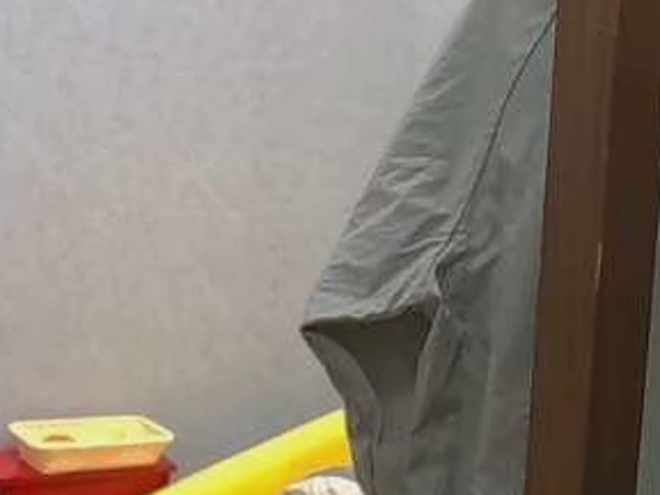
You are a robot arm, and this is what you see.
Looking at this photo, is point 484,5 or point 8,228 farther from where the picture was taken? Point 8,228.
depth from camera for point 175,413 Approximately 200 cm.
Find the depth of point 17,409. Approximately 182 cm.
